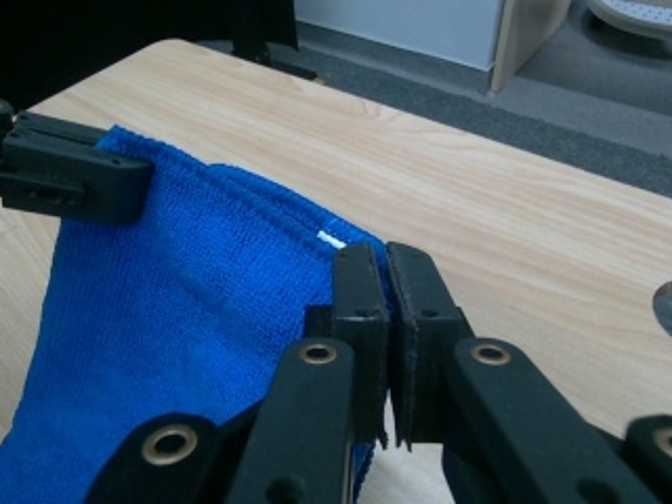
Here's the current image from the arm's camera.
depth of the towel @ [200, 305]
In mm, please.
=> The towel @ [200, 305] sits about 148mm away.
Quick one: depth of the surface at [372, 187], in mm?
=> That's 322mm.
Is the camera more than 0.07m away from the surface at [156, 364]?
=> yes
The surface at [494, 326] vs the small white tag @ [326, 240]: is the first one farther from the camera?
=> yes
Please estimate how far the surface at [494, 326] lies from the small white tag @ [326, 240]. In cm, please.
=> Straight line: 15.2cm.
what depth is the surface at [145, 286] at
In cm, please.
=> Roughly 15.6cm from the viewpoint.
